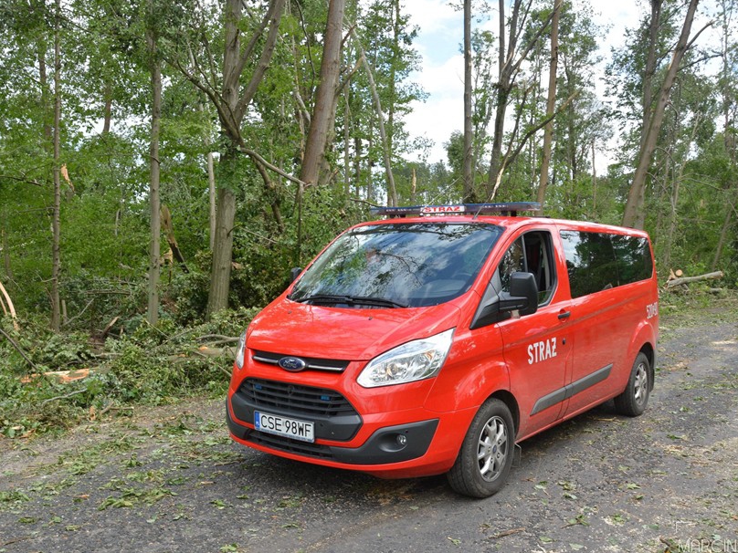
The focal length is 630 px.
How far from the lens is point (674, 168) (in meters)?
34.0

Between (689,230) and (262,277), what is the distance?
25.7m

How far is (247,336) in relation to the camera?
15.3 feet

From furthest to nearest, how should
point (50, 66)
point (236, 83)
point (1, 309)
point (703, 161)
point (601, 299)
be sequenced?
point (703, 161) → point (50, 66) → point (236, 83) → point (1, 309) → point (601, 299)

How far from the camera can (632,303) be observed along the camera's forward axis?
22.0 feet

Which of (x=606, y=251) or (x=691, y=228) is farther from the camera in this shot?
(x=691, y=228)

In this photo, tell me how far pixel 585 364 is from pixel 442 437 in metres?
2.20

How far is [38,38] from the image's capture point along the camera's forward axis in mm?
14025

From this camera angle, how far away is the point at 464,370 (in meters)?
4.22

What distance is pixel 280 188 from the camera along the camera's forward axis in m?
11.9

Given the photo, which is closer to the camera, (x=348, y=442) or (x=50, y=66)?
(x=348, y=442)

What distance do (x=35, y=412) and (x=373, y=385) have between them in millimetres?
4352

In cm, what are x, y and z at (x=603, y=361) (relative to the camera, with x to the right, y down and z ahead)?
(221, 81, 604)

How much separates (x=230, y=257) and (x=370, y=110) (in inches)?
788

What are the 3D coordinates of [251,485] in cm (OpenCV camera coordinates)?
(-85, 151, 454)

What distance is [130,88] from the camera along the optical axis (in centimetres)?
1464

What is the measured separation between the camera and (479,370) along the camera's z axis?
171 inches

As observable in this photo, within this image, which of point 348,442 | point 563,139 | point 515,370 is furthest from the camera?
point 563,139

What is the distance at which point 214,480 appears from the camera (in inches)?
183

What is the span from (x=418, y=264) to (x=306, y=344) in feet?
4.04

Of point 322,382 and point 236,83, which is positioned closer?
point 322,382

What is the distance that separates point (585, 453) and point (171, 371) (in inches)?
201

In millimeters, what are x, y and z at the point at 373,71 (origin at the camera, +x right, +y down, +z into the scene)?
(179, -9590, 29629)
